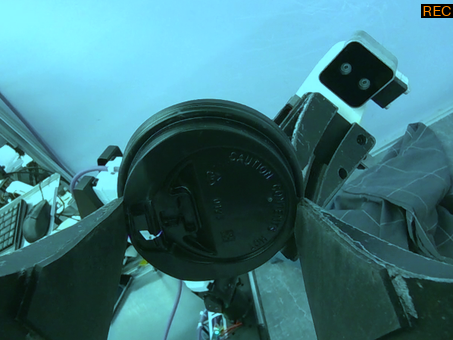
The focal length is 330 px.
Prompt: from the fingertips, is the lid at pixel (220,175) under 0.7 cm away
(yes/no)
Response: No

